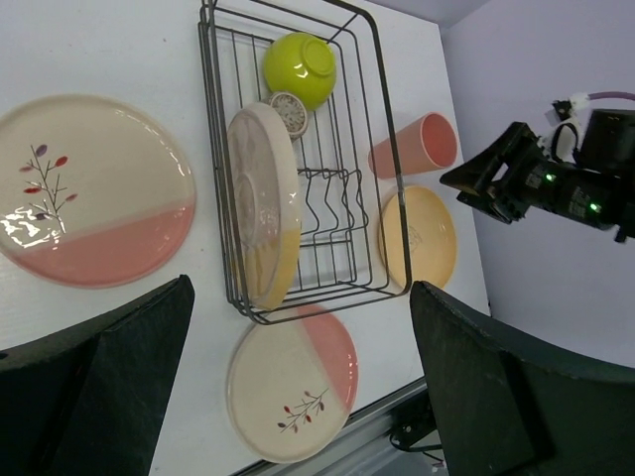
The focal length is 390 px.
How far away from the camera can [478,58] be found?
83.3cm

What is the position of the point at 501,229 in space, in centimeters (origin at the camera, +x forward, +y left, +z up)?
(84.6, -40.6, 2.4)

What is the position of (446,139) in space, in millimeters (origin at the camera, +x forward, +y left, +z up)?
(616, -208, 161)

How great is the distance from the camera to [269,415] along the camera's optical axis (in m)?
0.511

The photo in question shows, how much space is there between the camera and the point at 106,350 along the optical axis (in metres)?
0.089

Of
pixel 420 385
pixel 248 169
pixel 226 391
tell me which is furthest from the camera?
pixel 420 385

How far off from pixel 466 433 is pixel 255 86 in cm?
54.7

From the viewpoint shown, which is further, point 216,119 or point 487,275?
point 487,275

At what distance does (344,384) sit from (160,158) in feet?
1.340

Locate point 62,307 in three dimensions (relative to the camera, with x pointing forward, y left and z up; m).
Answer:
(0.396, 0.262, -0.069)

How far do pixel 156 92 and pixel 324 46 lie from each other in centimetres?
23.5

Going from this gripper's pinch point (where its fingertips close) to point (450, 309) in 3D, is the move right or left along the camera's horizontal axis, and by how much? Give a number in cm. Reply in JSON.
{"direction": "right", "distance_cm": 4.3}

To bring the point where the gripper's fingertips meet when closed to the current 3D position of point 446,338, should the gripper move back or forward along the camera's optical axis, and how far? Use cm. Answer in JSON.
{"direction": "back", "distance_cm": 4.2}

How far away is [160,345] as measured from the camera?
0.390 feet

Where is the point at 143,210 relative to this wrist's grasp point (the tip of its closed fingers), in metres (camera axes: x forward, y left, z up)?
(0.297, 0.194, 0.052)

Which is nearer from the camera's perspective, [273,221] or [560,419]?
[560,419]

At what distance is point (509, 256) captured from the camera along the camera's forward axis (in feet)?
2.757

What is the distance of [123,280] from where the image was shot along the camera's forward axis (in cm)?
42.8

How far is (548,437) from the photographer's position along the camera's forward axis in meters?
0.062

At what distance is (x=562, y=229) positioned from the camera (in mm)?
749

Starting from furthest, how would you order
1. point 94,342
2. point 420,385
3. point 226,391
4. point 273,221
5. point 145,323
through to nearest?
point 420,385 > point 226,391 > point 273,221 > point 145,323 > point 94,342

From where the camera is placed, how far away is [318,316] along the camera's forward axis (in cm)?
57.0

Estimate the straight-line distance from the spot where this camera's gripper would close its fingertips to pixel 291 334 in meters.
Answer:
0.410

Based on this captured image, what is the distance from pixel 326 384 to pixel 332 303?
0.117 metres

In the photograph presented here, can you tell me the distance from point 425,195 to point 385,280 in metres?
0.183

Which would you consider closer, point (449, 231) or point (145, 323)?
point (145, 323)

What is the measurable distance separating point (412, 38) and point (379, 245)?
1.487 ft
